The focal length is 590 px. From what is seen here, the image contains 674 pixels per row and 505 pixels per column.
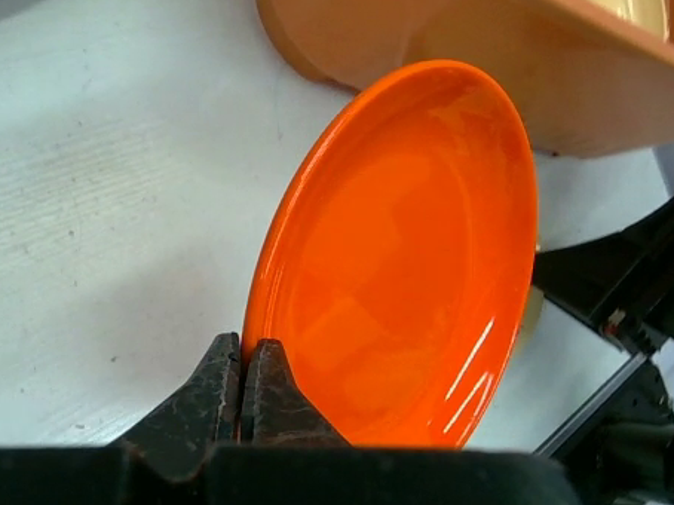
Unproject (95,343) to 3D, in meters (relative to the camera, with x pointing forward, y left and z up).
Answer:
(0.289, 0.125, -0.047)

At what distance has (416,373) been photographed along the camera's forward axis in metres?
0.227

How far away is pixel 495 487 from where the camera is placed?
0.034 meters

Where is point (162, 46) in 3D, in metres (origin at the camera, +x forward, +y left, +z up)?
(0.329, 0.099, 0.117)

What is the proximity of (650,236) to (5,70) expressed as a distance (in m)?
0.392

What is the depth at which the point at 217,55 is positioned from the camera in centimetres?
34.8

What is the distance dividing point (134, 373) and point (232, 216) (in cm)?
10.7

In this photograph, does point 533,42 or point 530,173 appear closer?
point 530,173

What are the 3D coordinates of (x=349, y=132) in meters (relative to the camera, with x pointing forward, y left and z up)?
(0.156, -0.003, 0.031)

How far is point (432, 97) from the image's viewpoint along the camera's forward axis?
0.184 meters

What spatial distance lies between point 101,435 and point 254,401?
227 millimetres

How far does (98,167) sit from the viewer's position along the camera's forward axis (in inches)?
11.83

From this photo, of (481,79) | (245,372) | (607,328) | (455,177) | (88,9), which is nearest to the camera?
(245,372)

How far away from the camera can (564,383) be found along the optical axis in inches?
19.64

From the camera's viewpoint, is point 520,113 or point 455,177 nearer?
point 455,177

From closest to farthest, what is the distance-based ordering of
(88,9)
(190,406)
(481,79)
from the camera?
(190,406), (481,79), (88,9)

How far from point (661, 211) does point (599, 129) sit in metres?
0.071

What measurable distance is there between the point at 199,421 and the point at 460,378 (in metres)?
0.168

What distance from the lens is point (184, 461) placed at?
71 mm

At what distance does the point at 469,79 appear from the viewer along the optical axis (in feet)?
0.604

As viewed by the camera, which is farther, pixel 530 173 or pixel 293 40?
pixel 293 40

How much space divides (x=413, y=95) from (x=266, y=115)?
20.2cm

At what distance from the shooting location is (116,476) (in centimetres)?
3.8
